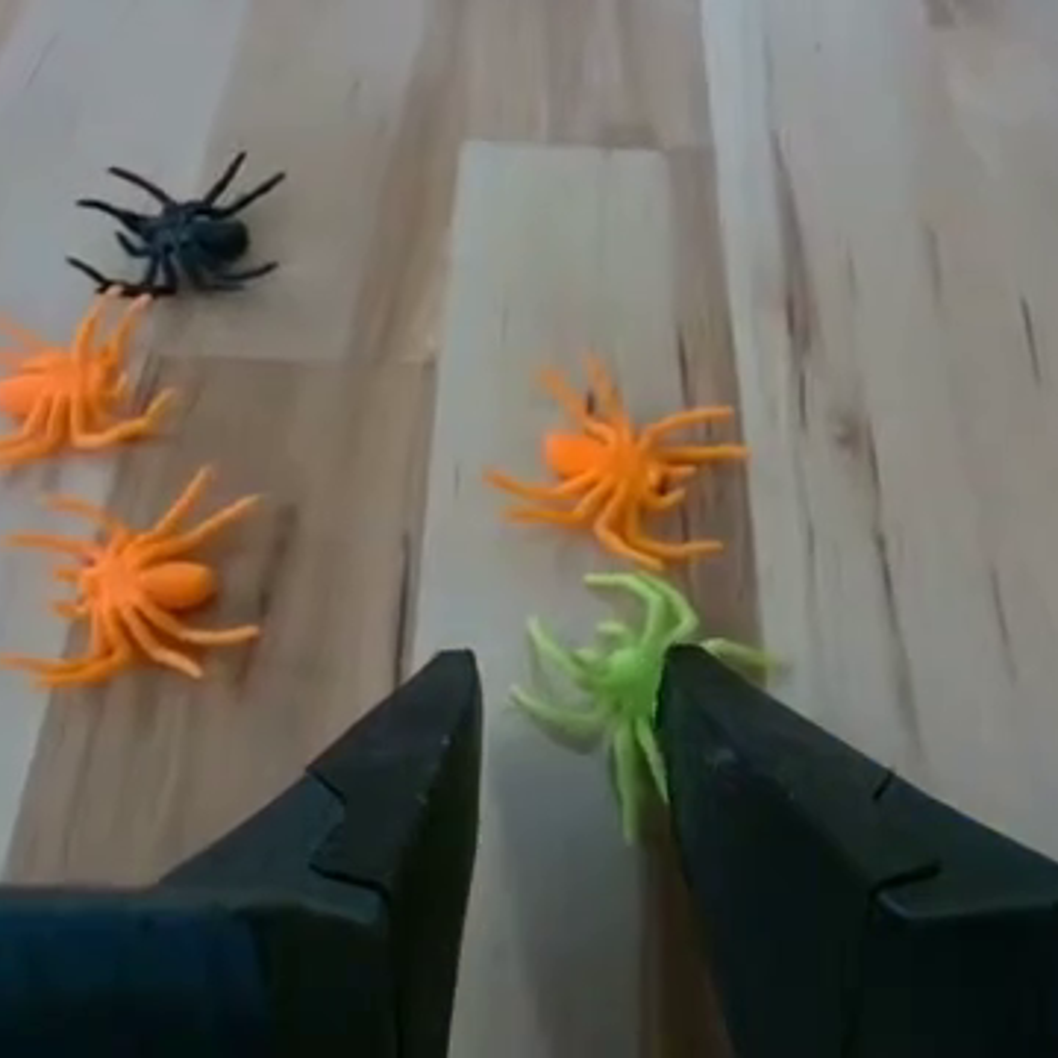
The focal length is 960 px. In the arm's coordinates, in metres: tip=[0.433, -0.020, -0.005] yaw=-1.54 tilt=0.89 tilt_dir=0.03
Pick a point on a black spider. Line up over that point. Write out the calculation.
Black spider: at (174, 239)
Where the gripper would land: (578, 723)
Offset right in the picture ≈ -0.060 m
Offset up in the picture ≈ 0.077 m
Picture right, in the arm's axes = (cos(yaw), sin(yaw)) = (cos(-1.54), sin(-1.54)) = (0.031, -1.000)
Picture up, in the arm's axes = (-sin(yaw), cos(yaw)) = (1.000, 0.031)
Move = offset right · picture right + offset up · picture up = -0.060 · (0.031, -1.000) + 0.077 · (1.000, 0.031) = (0.075, 0.062) m
New position = tip + move = (0.433, -0.020) + (0.075, 0.062) = (0.508, 0.042) m
Distance to move = √(0.075² + 0.062²) = 0.097 m
Lined up before moving (within 0.02 m)? 0.097 ≥ 0.02, so no
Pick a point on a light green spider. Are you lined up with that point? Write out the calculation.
Light green spider: at (621, 662)
Where the gripper would land: (578, 723)
Offset right in the picture ≈ 0.006 m
Offset up in the picture ≈ 0.007 m
Picture right, in the arm's axes = (cos(yaw), sin(yaw)) = (cos(-1.54), sin(-1.54)) = (0.031, -1.000)
Picture up, in the arm's axes = (-sin(yaw), cos(yaw)) = (1.000, 0.031)
Move = offset right · picture right + offset up · picture up = 0.006 · (0.031, -1.000) + 0.007 · (1.000, 0.031) = (0.007, -0.006) m
New position = tip + move = (0.433, -0.020) + (0.007, -0.006) = (0.440, -0.026) m
Distance to move = √(0.007² + (-0.006)²) = 0.009 m
Lined up (within 0.02 m)? 0.009 < 0.02, so yes
